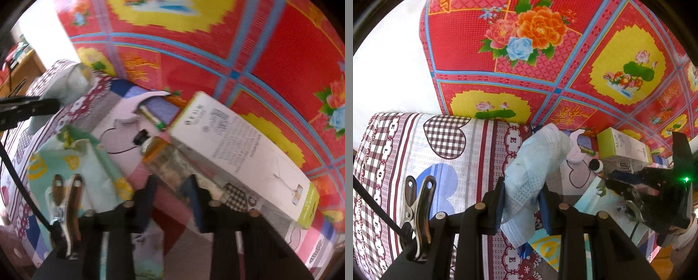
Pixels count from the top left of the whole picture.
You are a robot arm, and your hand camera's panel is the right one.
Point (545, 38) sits 3.1 in from the camera.
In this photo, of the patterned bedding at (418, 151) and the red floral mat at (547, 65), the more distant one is the patterned bedding.
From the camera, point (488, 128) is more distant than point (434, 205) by 2.1 in.
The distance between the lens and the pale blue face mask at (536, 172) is 4.0 in.
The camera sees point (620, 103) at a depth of 5.6 in.
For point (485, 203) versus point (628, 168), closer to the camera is point (485, 203).
